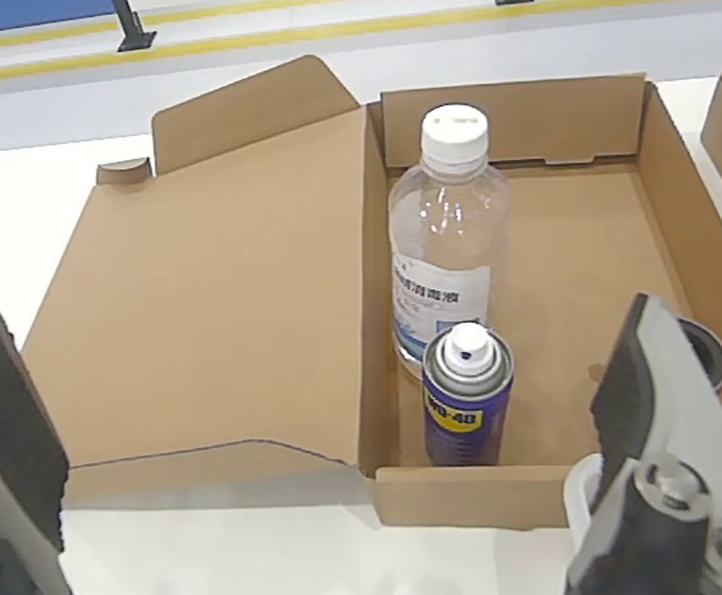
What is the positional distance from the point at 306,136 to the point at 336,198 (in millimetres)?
89

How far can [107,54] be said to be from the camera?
2351mm

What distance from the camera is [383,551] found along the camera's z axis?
14.06 inches

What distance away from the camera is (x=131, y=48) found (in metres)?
2.350

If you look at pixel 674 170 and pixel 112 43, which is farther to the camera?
pixel 112 43

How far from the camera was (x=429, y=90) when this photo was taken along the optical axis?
19.71 inches

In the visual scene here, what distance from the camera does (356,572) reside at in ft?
1.152

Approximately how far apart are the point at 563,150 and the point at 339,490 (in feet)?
1.056

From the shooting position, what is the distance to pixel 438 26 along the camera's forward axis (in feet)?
7.308

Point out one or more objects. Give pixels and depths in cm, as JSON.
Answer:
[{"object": "bottle", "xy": [447, 252], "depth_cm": 32.0}, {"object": "cardboard box", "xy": [595, 224], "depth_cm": 48.9}]

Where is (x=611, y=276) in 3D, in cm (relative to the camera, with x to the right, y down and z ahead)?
(17.4, -1.5, 45.9)

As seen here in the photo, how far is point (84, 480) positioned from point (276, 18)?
2.365m

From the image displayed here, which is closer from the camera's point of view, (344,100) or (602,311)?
(602,311)

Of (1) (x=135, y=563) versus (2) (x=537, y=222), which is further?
(2) (x=537, y=222)

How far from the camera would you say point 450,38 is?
216.7 centimetres

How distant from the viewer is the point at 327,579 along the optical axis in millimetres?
350

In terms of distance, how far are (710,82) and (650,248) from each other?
229mm

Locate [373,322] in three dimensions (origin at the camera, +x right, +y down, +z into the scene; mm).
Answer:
(7, 15, 399)
